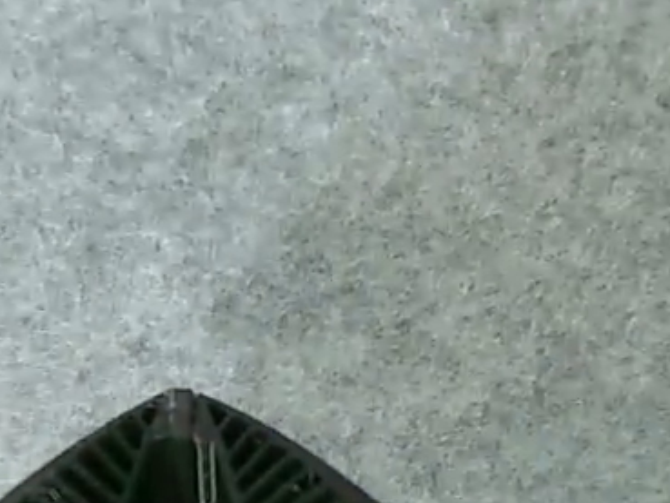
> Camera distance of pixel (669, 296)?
0.166 m
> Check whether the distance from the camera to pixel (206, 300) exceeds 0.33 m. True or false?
false
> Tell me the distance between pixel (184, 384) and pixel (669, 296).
0.093 m
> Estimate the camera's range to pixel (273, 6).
0.149 m
